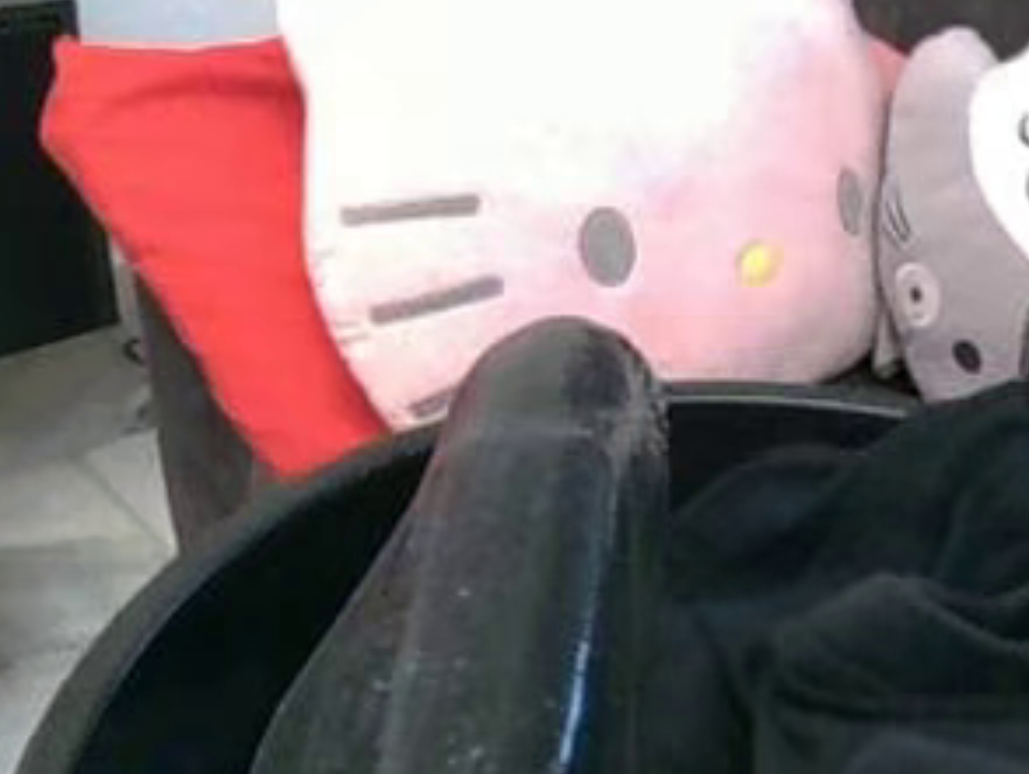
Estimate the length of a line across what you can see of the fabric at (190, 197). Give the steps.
Actual size ≈ 24.6 cm
Edge pixels: (156, 51), (249, 443)
Size in pixels = sqrt((249 - 156)^2 + (443 - 51)^2) = 403 px
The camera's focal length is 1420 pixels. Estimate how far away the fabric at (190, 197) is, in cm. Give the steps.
Depth = focal length * actual size / size in pixels = 1420 * 24.6 / 403 = 86.7 cm
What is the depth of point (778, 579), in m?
0.35
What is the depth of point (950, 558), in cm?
33.0
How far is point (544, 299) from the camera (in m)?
0.73
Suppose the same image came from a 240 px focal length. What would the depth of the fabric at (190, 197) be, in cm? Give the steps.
Depth = focal length * actual size / size in pixels = 240 * 24.6 / 403 = 14.7 cm
